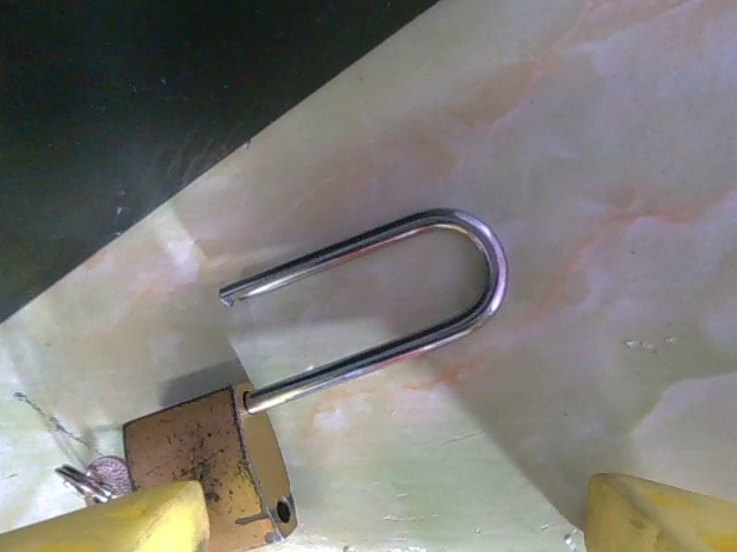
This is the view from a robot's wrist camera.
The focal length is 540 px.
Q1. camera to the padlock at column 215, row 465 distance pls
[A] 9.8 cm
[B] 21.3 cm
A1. [A] 9.8 cm

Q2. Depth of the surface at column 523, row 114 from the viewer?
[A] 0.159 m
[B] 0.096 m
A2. [B] 0.096 m

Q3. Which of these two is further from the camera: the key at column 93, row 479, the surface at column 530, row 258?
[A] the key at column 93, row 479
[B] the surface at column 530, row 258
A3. [A] the key at column 93, row 479

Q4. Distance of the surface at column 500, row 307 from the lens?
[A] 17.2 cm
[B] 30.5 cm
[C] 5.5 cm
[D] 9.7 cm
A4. [D] 9.7 cm

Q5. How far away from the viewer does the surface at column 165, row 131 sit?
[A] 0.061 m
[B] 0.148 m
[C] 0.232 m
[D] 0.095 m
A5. [D] 0.095 m

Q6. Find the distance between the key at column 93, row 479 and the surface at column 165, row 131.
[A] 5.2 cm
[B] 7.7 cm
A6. [B] 7.7 cm

